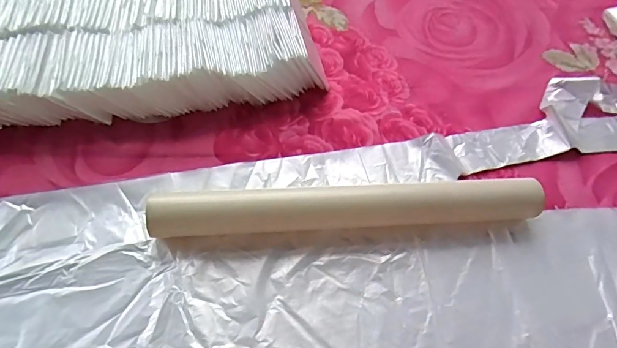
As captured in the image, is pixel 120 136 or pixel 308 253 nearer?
pixel 308 253

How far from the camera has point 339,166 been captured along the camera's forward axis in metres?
0.403

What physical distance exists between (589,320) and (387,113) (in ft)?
0.889

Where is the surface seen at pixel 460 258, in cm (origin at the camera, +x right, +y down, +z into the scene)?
(14.1, 7.8, 35.9)

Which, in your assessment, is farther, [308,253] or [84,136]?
[84,136]

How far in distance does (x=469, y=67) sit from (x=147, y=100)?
0.390 metres

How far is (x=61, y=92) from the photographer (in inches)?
14.69

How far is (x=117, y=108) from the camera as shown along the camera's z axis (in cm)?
40.1

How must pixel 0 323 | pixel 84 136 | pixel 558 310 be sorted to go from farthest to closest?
pixel 84 136, pixel 558 310, pixel 0 323

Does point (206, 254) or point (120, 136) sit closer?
point (206, 254)

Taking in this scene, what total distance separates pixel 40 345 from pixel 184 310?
4.25 inches

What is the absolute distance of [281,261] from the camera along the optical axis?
0.346m

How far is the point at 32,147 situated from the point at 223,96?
0.197 meters

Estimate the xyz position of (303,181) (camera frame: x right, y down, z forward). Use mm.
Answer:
(-5, 8, 390)

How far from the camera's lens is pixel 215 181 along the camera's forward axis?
37.8 centimetres

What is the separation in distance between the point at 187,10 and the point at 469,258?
39.7cm

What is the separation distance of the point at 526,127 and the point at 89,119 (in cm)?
48.4

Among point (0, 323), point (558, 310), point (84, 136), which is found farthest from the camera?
point (84, 136)

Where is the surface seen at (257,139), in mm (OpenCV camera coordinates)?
(-54, -36, 411)

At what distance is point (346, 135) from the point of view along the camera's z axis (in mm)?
427

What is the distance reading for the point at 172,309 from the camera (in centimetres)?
31.5

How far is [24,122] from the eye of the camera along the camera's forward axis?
1.273 feet

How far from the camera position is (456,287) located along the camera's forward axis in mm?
344
